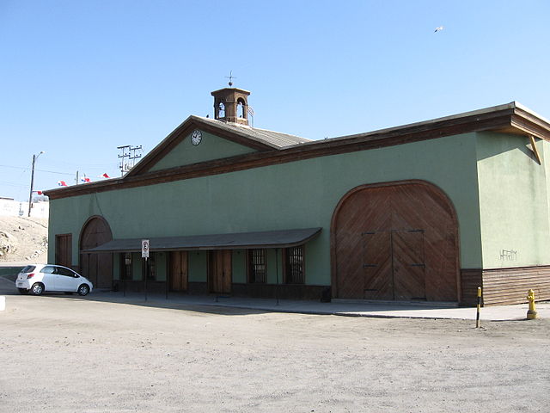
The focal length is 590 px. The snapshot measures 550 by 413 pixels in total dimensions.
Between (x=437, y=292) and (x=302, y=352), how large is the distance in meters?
8.64

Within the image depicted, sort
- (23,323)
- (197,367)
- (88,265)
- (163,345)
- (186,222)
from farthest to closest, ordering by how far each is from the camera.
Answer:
1. (88,265)
2. (186,222)
3. (23,323)
4. (163,345)
5. (197,367)

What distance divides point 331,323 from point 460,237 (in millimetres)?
5036

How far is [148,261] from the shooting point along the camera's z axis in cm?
2798

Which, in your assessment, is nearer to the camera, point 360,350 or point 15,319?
point 360,350

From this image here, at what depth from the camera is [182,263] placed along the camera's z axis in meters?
26.2

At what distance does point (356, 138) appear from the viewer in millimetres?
19547

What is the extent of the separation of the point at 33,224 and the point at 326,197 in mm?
57433

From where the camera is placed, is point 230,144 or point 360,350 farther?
point 230,144

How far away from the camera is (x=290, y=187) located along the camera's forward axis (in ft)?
71.7

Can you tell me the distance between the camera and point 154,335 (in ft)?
41.7

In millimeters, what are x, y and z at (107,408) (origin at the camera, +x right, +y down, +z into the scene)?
(-1849, 2230, 6562)

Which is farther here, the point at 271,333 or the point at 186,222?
the point at 186,222

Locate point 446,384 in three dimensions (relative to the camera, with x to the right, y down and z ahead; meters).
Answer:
(2.15, 2.23, 7.44)

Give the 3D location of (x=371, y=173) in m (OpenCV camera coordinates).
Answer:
(3.14, -1.08, 19.28)

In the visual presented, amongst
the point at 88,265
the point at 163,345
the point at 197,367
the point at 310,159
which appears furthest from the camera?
the point at 88,265

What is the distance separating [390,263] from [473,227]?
2.96 m

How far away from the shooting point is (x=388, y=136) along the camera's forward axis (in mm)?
18719

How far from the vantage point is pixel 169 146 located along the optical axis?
27422mm

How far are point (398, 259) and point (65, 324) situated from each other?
9.98 meters

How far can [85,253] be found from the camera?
28.2 metres

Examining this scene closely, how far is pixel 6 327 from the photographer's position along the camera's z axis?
46.4 ft

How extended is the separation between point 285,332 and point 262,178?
34.4ft
